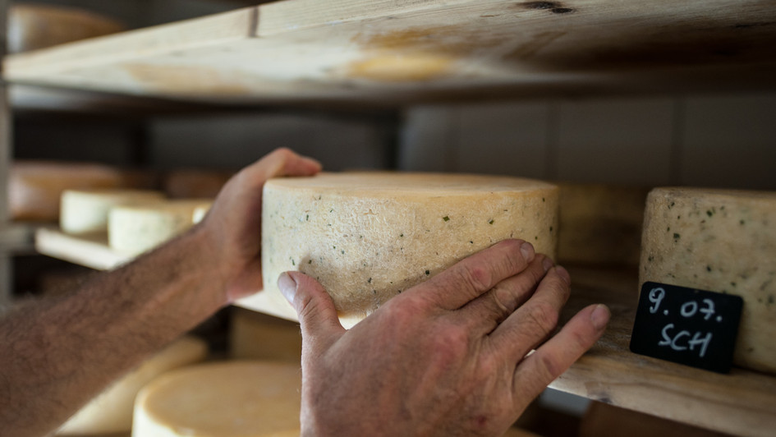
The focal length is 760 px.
(1) what is distance of the cheese on lower shelf located at [394, 229] to the camera
Measure in inches.
Solution: 25.1 inches
(2) Q: distance between the black chalkboard tag located at [686, 326] and the cheese on lower shelf located at [394, 229]? Measure in inches.
Solution: 9.6 inches
(3) What distance separates the black chalkboard tag from the camera? Measure in inches.
Solution: 23.1 inches
(4) How wide does the black chalkboard tag measure? Measure in inches.
Solution: 3.1 inches
(5) what length is the cheese on lower shelf located at [394, 229]
Measure in inches.
Solution: 10.1 inches
